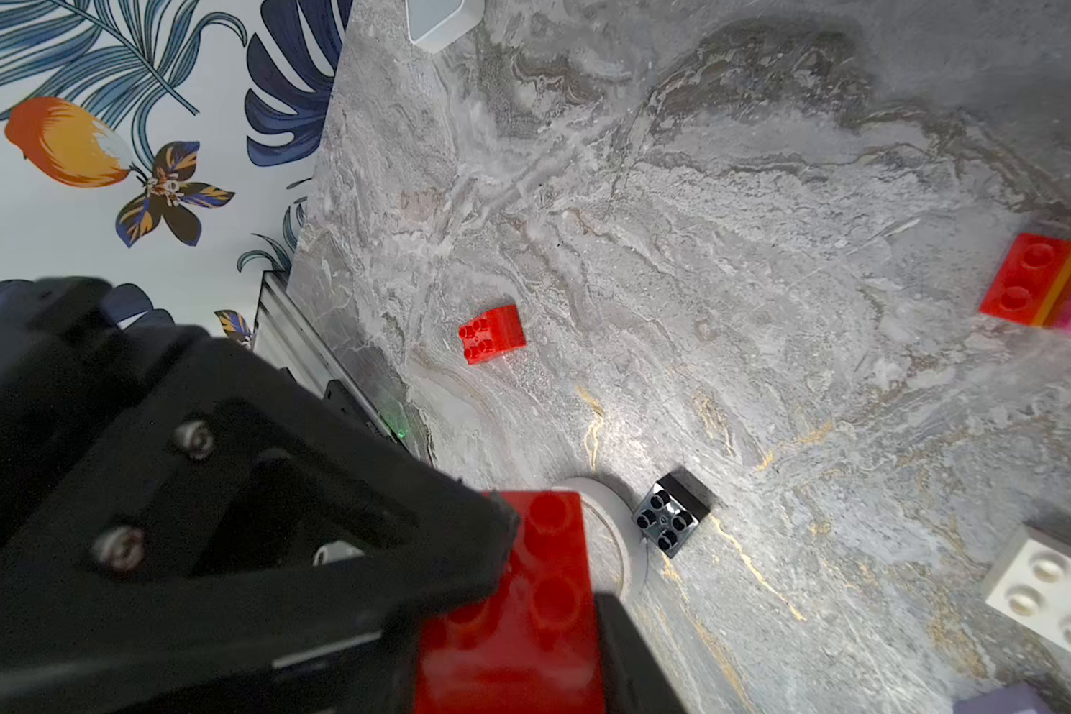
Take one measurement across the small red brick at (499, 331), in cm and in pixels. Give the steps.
Real size ≈ 5.1 cm
Edges: (462, 344), (521, 324)
Size in pixels = √((521 - 462)² + (344 - 324)²) = 62 px
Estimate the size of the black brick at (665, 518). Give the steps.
Real size ≈ 3.6 cm
Edges: (649, 539), (688, 490)
Size in pixels = √((688 - 649)² + (539 - 490)²) = 63 px
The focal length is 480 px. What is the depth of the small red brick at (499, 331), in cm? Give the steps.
Distance = focal length × real size / size in pixels = 480 × 5.1 / 62 = 39.5 cm
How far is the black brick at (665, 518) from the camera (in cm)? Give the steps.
Distance = focal length × real size / size in pixels = 480 × 3.6 / 63 = 27.4 cm
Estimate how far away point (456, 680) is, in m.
0.077
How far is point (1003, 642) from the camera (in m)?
0.211
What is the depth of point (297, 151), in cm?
59.4
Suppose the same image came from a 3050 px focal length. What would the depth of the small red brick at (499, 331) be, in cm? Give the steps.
Distance = focal length × real size / size in pixels = 3050 × 5.1 / 62 = 250.9 cm
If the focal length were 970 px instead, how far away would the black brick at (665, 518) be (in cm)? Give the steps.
Distance = focal length × real size / size in pixels = 970 × 3.6 / 63 = 55.4 cm
